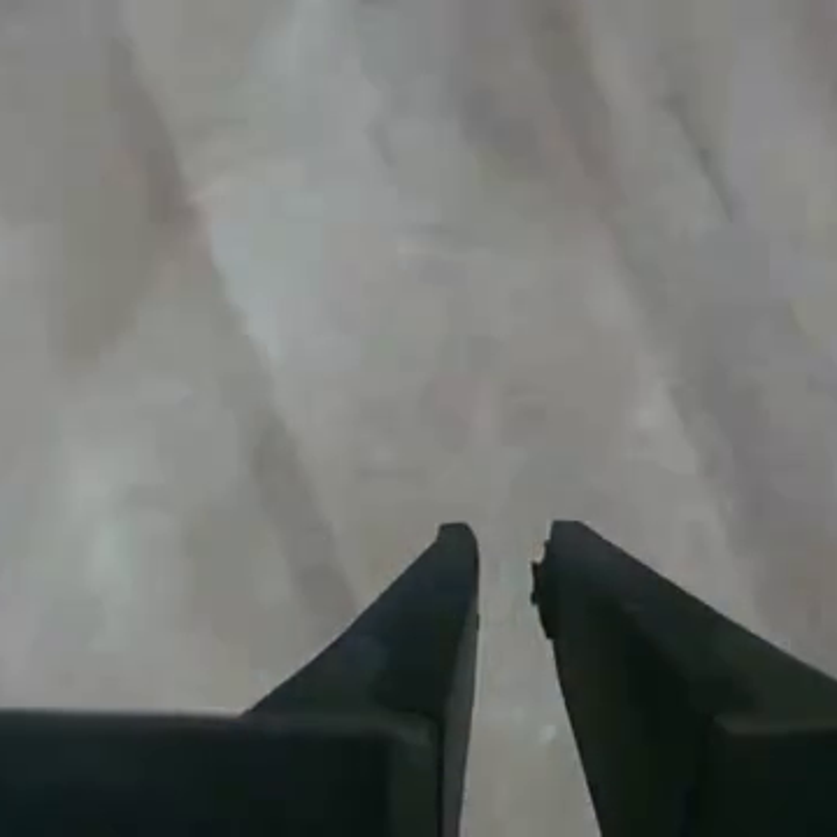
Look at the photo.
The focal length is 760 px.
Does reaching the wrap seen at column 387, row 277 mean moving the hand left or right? left
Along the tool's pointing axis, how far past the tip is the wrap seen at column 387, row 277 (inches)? 3.1 in
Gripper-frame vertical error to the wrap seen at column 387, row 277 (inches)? 1.0 in up
